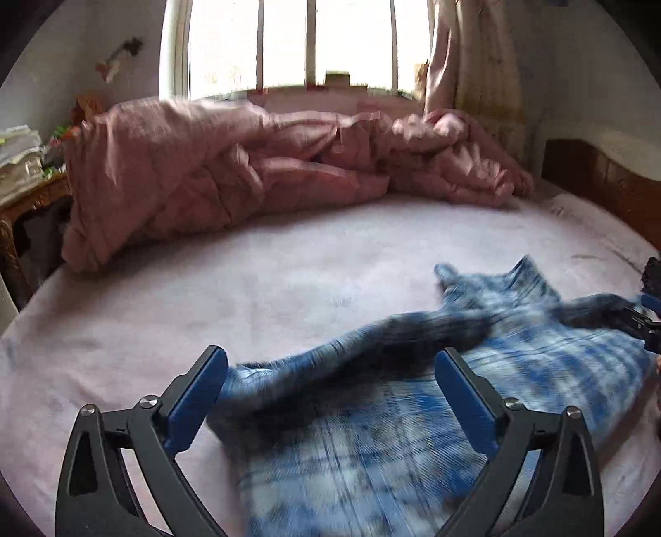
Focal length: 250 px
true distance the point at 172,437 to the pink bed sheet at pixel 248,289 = 23.8 cm.
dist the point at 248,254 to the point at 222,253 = 4.2 cm.
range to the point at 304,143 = 52.6 cm.
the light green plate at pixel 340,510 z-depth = No light green plate visible.
